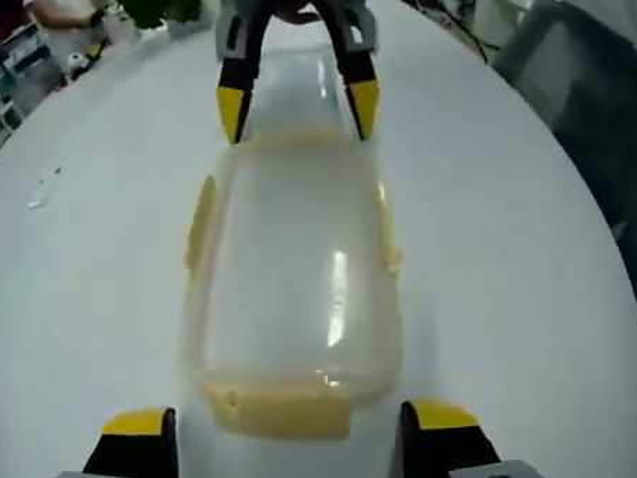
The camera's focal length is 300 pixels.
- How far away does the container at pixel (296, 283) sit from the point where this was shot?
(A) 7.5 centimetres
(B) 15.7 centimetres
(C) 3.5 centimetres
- (B)
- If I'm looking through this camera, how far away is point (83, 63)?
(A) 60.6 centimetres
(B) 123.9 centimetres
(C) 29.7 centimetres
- (A)
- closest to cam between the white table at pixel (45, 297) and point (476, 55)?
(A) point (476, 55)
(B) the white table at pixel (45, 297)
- (B)
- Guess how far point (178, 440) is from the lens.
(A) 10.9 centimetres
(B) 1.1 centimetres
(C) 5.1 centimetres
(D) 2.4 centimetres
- (A)
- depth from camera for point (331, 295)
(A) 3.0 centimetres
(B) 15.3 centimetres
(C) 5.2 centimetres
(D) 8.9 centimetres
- (B)
